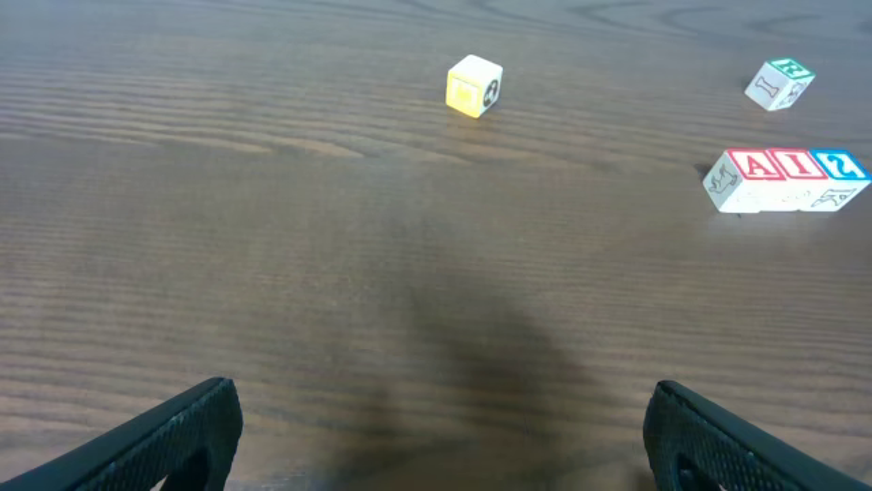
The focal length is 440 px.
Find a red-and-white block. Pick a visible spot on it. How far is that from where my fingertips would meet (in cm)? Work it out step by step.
Where the fingertips would meet: pixel (434, 403), depth ≈ 9.5 cm
Red-and-white block: pixel (760, 179), depth ≈ 27.6 cm
Ahead = object depth - fingertip depth = 27.6 - 9.5 = 18.1 cm
Right of the fingertips ≈ 20.4 cm
Down from the fingertips ≈ -7.6 cm
Distance = √(ahead² + right² + down²) = √(18.1² + 20.4² + (-7.6)²) = 28.3 cm
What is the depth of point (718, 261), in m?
0.271
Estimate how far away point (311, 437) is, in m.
0.192
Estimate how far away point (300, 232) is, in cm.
25.9
